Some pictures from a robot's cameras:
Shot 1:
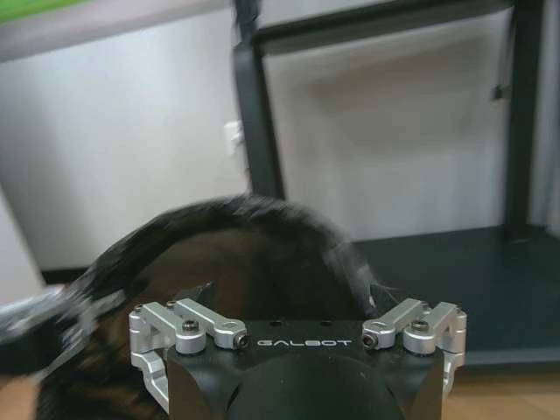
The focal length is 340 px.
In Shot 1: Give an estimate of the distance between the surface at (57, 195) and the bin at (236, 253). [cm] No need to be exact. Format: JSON {"estimate_cm": 97}
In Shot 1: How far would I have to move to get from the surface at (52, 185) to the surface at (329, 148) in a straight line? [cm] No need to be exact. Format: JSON {"estimate_cm": 84}
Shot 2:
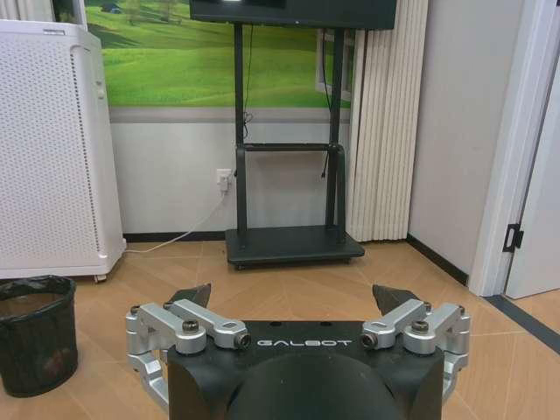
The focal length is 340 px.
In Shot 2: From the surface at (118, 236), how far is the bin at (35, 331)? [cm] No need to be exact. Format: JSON {"estimate_cm": 84}
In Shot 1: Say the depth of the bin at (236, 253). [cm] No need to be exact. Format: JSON {"estimate_cm": 32}
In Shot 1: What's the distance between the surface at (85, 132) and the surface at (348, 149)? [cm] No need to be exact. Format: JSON {"estimate_cm": 73}
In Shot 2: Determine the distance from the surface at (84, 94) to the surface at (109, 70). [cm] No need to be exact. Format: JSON {"estimate_cm": 54}
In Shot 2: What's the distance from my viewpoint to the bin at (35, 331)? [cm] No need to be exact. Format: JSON {"estimate_cm": 89}
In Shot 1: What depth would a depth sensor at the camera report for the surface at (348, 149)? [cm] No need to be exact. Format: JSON {"estimate_cm": 86}
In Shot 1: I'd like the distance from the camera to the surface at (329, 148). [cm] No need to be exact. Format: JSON {"estimate_cm": 87}
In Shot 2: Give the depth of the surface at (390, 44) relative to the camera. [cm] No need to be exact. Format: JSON {"estimate_cm": 175}
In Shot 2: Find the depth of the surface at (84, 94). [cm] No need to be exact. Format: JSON {"estimate_cm": 131}
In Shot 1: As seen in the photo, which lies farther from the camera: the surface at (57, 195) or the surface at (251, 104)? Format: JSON {"estimate": "surface at (57, 195)"}
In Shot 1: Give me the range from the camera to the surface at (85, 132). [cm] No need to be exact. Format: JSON {"estimate_cm": 96}
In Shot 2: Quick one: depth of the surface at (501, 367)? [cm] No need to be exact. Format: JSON {"estimate_cm": 109}
